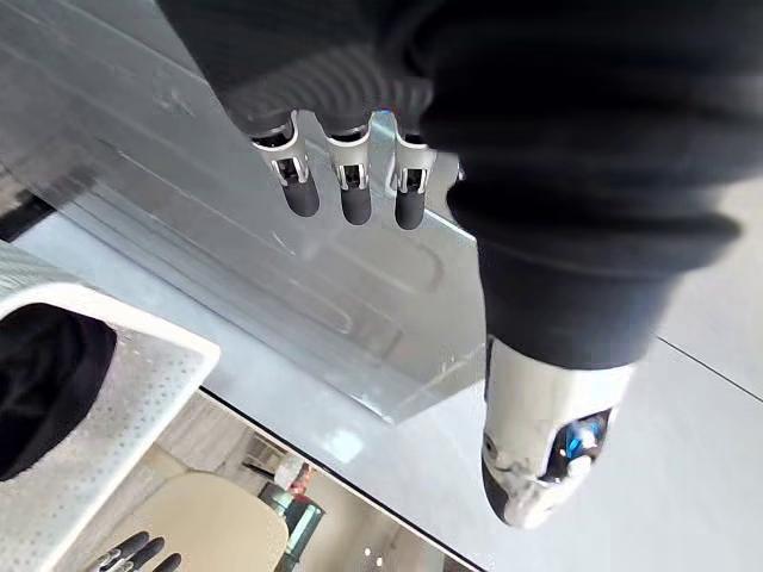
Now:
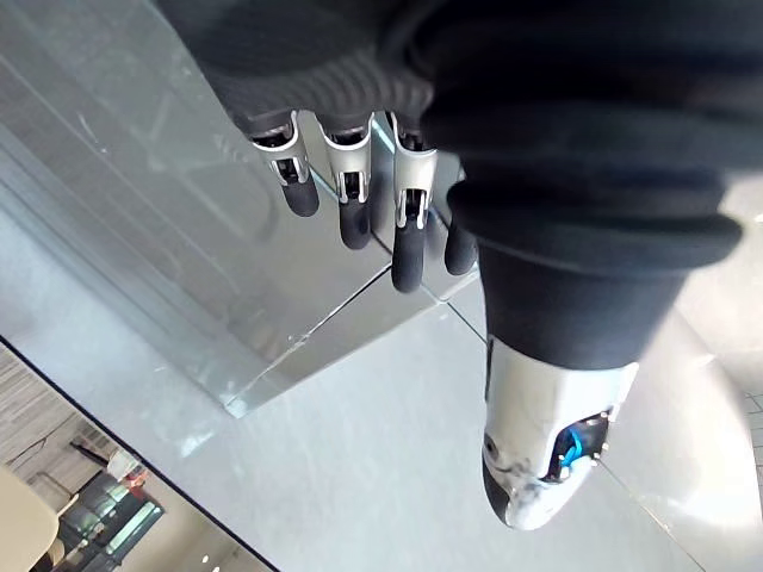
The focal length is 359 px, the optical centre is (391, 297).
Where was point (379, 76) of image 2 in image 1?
on the gripper
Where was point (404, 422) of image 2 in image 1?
hidden
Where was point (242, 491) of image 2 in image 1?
[414, 489]
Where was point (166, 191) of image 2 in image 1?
[338, 269]
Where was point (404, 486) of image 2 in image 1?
hidden
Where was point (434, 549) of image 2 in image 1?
[604, 529]
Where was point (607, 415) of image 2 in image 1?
on the gripper
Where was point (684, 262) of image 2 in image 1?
on the gripper
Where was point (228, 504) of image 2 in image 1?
[405, 502]
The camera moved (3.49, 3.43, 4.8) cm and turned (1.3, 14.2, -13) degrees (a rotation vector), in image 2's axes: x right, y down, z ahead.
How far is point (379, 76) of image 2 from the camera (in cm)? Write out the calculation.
Match in image 1: it moves with the camera, so can't triangulate
Estimated depth ~ 6.3 cm
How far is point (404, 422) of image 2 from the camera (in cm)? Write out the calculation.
Match in image 1: hidden, so can't triangulate
Estimated depth ~ 72.8 cm
